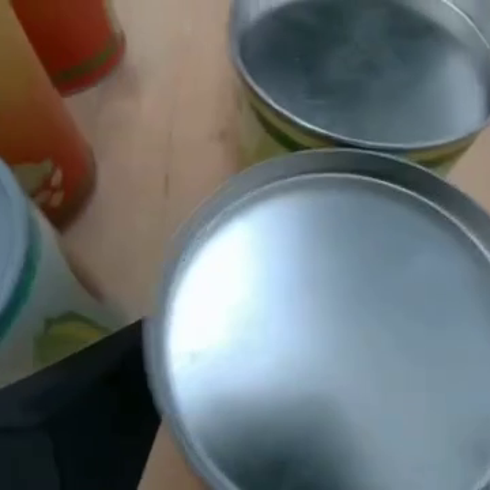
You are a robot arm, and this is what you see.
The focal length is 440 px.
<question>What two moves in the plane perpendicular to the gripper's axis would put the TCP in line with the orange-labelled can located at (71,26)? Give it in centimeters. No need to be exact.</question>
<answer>Shift 10 centimeters to the left and 8 centimeters up.</answer>
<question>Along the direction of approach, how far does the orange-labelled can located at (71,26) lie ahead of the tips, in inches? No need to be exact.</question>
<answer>It's 4 inches.</answer>
